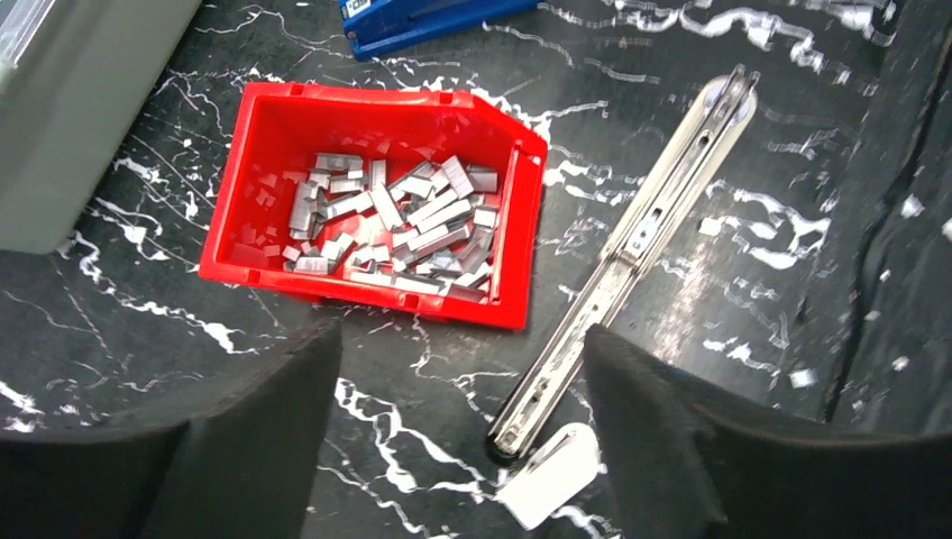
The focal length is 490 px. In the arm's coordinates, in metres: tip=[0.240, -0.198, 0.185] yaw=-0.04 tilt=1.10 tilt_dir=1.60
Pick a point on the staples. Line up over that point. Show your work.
Staples: pixel (383, 202)
Where the gripper would land: (497, 358)
Gap right in the picture ≈ -0.077 m
Gap up in the picture ≈ 0.106 m
Picture right, in the arm's axes = (cos(yaw), sin(yaw)) = (cos(-0.04), sin(-0.04)) = (0.999, -0.040)
Picture up, in the arm's axes = (-sin(yaw), cos(yaw)) = (0.040, 0.999)
Move = gap right × picture right + gap up × picture up = -0.077 × (0.999, -0.040) + 0.106 × (0.040, 0.999) = (-0.073, 0.109) m
Target = tip + move = (0.240, -0.198) + (-0.073, 0.109) = (0.167, -0.089) m
Length of the move = √((-0.073)² + 0.109²) = 0.131 m
Lined up to begin with (within 0.02 m)? 0.131 ≥ 0.02, so no
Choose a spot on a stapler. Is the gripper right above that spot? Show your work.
Stapler: pixel (421, 25)
Where the gripper would land: (497, 358)
Gap right in the picture ≈ -0.053 m
Gap up in the picture ≈ 0.241 m
Picture right, in the arm's axes = (cos(yaw), sin(yaw)) = (cos(-0.04), sin(-0.04)) = (0.999, -0.040)
Picture up, in the arm's axes = (-sin(yaw), cos(yaw)) = (0.040, 0.999)
Move = gap right × picture right + gap up × picture up = -0.053 × (0.999, -0.040) + 0.241 × (0.040, 0.999) = (-0.043, 0.243) m
Target = tip + move = (0.240, -0.198) + (-0.043, 0.243) = (0.197, 0.045) m
Length of the move = √((-0.043)² + 0.243²) = 0.247 m
Lined up (within 0.02 m)? 0.247 ≥ 0.02, so no
